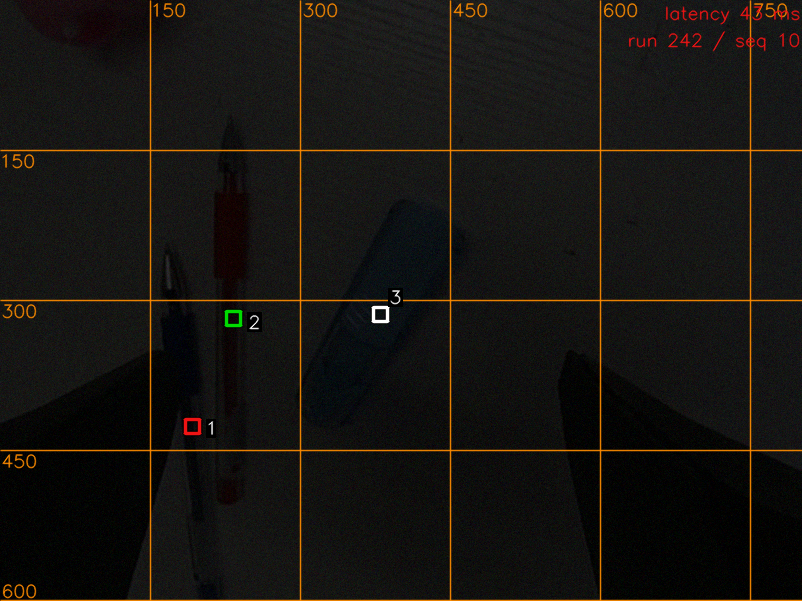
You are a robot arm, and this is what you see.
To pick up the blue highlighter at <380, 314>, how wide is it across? 2.6 cm
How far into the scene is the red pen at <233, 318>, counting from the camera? 25.3 cm
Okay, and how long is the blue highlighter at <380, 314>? 8.7 cm
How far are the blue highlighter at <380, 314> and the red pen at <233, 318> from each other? 5.4 cm
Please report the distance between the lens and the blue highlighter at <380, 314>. 23.8 cm
